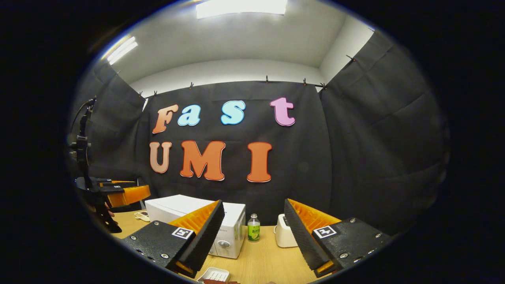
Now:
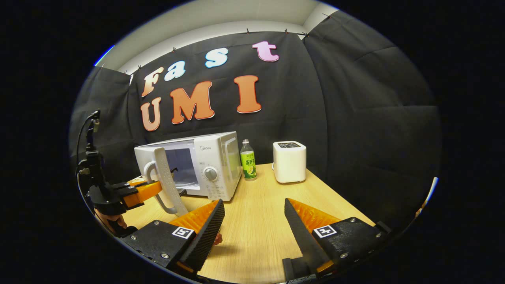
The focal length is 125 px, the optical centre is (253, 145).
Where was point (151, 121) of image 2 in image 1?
[159, 163]
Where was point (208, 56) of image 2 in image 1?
[225, 109]
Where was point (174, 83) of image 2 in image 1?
[187, 131]
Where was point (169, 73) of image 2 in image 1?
[183, 117]
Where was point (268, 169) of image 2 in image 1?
[270, 232]
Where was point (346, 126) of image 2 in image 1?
[347, 195]
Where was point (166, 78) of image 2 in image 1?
[180, 122]
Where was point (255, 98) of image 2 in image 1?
[266, 168]
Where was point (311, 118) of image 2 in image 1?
[316, 188]
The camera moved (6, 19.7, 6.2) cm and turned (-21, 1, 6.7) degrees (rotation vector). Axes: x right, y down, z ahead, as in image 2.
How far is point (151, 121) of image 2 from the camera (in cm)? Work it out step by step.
Match in image 1: (159, 163)
Lens distortion: too large to triangulate
Depth ≈ 78.3 cm
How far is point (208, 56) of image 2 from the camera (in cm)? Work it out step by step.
Match in image 1: (225, 109)
Lens distortion: too large to triangulate
Depth ≈ 68.3 cm
